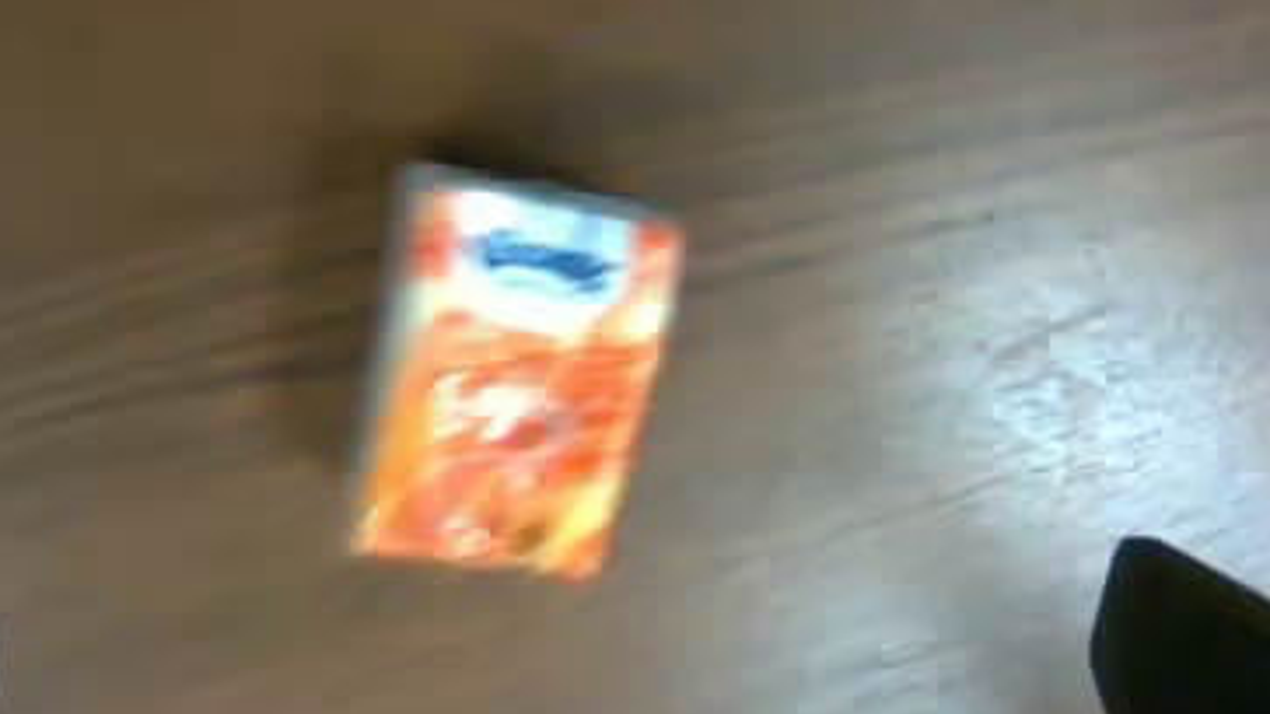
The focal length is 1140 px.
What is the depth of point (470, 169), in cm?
22.9
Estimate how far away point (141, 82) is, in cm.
21.2
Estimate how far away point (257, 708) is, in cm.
24.0
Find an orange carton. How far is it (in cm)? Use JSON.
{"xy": [519, 379], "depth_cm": 20.9}
